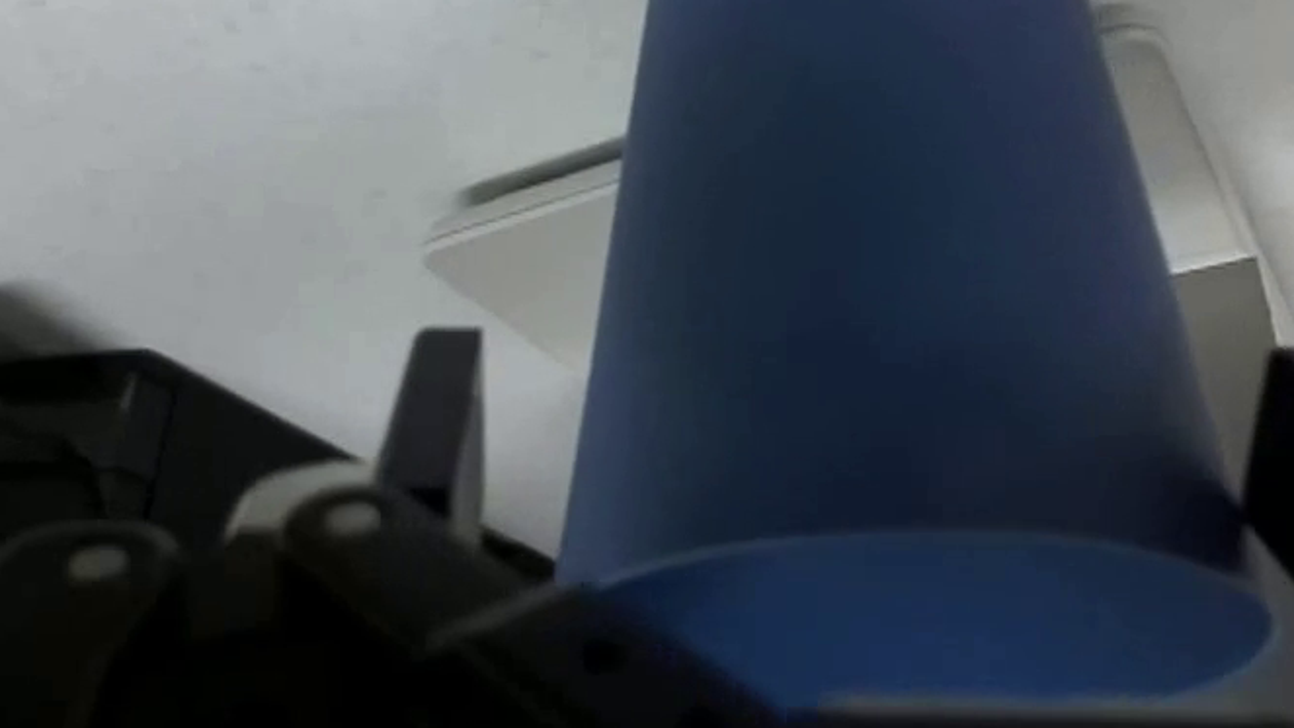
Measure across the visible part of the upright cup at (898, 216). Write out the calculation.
True size ≈ 7.0 cm
Edge pixels: (598, 301), (1133, 150)
Size in pixels = √((1133 − 598)² + (301 − 150)²) = 556 px
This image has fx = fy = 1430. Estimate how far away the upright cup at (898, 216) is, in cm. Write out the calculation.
Distance from the camera = focal length × true size ÷ size in pixels = 1430 × 7.0 ÷ 556 = 18.0 cm
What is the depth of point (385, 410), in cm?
48.5
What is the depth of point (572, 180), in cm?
33.5
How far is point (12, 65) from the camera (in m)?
0.330
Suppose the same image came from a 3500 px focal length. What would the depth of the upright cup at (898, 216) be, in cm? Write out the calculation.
Distance from the camera = focal length × true size ÷ size in pixels = 3500 × 7.0 ÷ 556 = 44.1 cm
